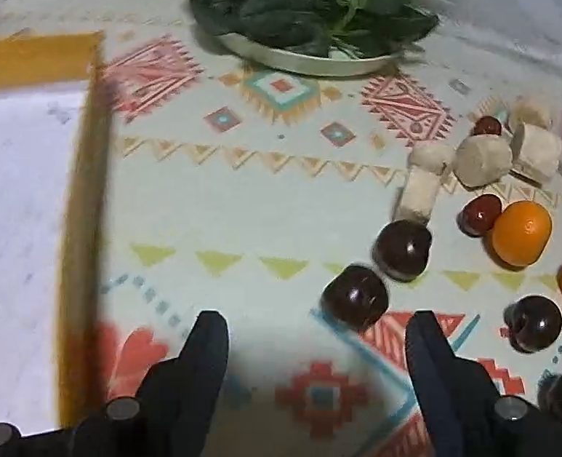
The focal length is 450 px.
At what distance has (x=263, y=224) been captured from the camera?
0.701 ft

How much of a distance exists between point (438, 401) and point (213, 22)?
0.274 metres

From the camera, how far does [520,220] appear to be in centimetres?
19.9

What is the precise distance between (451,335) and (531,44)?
0.361 metres

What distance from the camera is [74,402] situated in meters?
0.121

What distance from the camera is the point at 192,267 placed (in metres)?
0.193

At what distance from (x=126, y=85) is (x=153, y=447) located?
0.245 m

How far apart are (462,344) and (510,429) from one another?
0.128 metres

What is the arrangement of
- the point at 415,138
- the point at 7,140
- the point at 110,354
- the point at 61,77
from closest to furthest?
the point at 110,354 → the point at 7,140 → the point at 61,77 → the point at 415,138

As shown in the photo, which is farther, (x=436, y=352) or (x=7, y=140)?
(x=7, y=140)

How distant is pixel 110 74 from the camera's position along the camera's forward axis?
27.1cm

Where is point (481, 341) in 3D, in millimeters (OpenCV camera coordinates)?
(93, 54, 189)

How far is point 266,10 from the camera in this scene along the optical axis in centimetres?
25.5

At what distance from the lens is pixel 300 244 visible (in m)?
0.209

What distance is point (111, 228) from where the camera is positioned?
198 millimetres

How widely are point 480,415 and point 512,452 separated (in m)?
0.012

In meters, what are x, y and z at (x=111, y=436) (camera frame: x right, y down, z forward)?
(-0.031, 0.037, 0.070)

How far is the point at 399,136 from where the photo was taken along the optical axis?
0.899 feet

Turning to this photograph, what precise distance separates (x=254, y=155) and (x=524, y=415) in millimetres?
198

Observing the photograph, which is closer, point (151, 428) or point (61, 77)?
point (151, 428)

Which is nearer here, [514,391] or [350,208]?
[514,391]

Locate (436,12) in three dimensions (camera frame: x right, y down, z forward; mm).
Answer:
(152, -215, 388)

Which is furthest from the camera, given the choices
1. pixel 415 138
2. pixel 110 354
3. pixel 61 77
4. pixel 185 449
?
pixel 415 138
